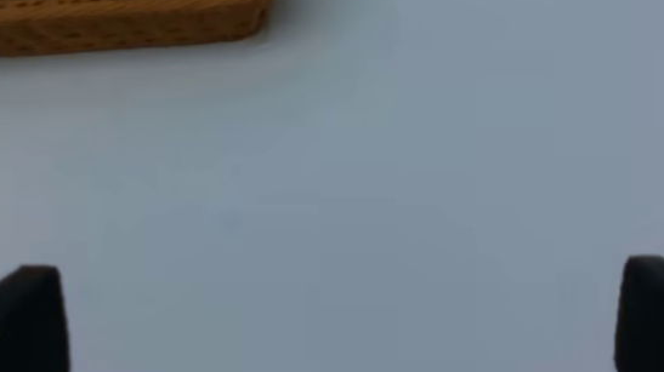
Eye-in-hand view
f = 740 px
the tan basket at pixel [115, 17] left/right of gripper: left
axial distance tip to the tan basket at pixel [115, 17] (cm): 38
